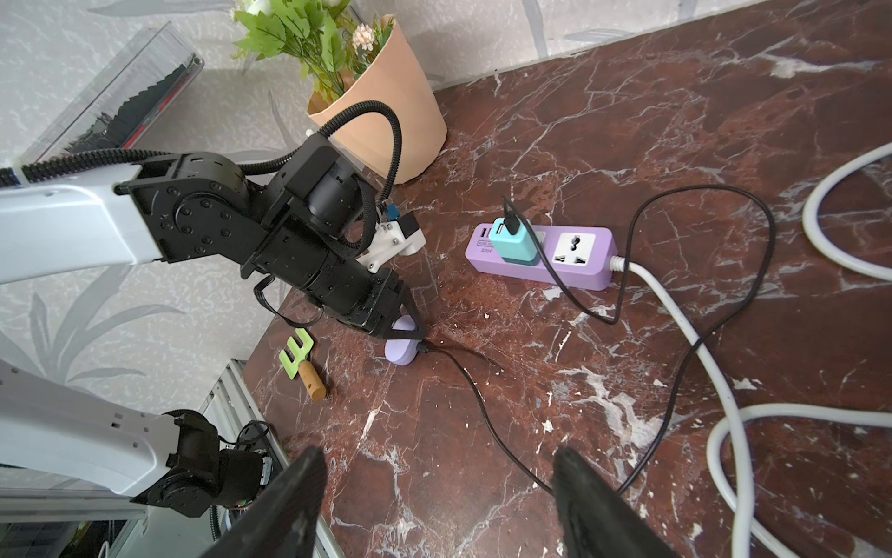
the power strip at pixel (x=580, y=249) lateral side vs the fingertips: right
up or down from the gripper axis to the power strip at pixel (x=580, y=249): down
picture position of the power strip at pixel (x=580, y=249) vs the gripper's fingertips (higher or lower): higher
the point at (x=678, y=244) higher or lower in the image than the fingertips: higher
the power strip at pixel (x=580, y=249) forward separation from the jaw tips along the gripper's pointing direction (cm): 22.6
